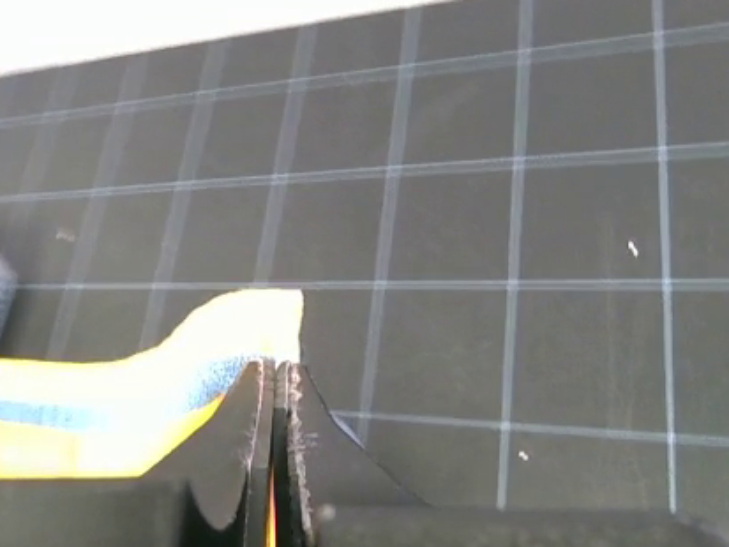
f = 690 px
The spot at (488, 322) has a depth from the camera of 21.0 inches.
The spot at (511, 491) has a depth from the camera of 18.9 inches.
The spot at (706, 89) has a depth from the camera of 22.0 inches.
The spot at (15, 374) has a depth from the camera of 9.2 inches.
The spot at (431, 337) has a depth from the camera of 21.3 inches.
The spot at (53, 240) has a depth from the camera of 27.5 inches.
